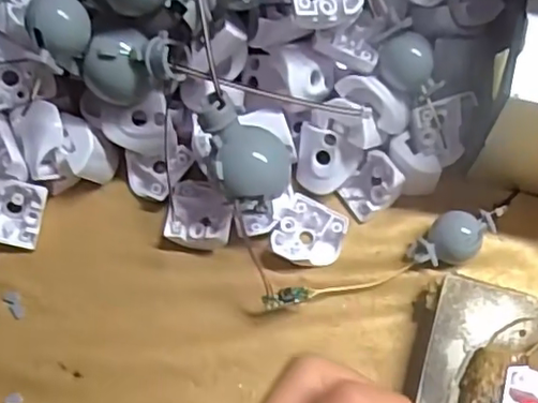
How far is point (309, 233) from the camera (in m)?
0.31
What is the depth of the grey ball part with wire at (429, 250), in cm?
30.8
